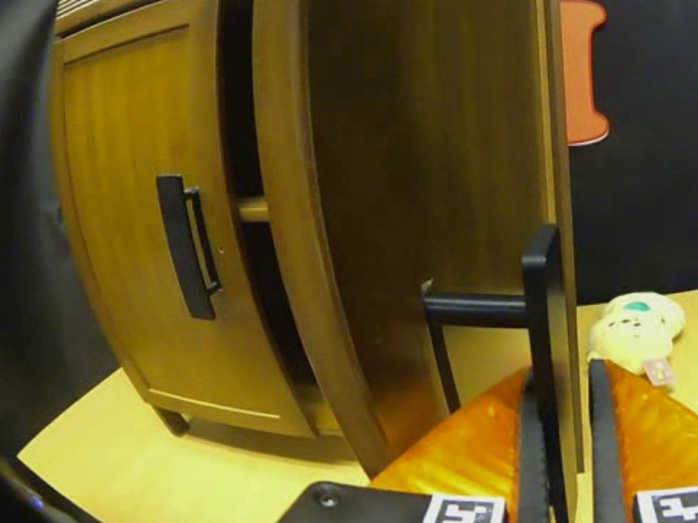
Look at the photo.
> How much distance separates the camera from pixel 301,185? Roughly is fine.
Pixel 301,185 sits about 0.10 m away.
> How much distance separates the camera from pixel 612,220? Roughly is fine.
Pixel 612,220 sits about 0.77 m away.
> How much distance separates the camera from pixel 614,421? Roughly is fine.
Pixel 614,421 sits about 0.10 m away.
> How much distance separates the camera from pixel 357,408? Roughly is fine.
Pixel 357,408 sits about 0.13 m away.
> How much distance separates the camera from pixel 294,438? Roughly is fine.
Pixel 294,438 sits about 0.64 m away.
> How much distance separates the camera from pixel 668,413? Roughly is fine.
Pixel 668,413 sits about 0.09 m away.
